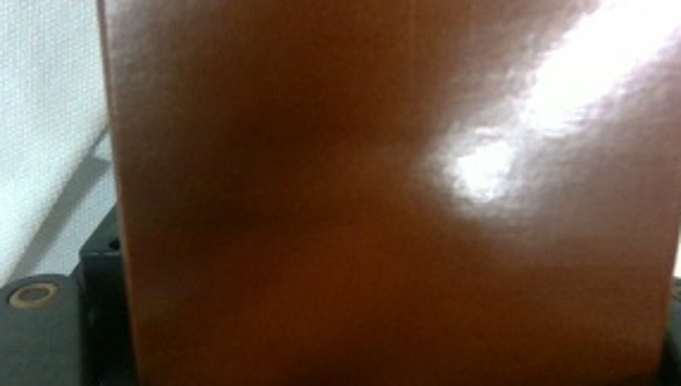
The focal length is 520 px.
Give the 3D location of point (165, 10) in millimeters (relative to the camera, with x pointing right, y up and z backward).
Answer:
(-19, 20, -54)

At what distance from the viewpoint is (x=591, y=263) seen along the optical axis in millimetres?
66

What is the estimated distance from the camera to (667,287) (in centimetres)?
6.8

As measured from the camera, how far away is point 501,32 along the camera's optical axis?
5.8cm

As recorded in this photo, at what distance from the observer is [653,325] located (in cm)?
6.9

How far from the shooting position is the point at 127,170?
0.193 feet

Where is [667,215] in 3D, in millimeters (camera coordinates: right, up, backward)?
(38, -3, -65)

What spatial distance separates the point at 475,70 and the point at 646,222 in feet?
0.09

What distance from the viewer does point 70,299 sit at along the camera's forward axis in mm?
74

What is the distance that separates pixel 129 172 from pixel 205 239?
1.2 cm

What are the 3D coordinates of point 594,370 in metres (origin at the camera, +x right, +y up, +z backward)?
(0.032, -0.023, -0.070)

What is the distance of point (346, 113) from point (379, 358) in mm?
32

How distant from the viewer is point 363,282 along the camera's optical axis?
2.54 inches

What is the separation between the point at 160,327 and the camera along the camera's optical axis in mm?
64

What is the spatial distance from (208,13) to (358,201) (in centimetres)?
2.7

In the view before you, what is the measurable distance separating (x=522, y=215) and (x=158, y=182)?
0.04 m

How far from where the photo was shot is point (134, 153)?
5.8 centimetres
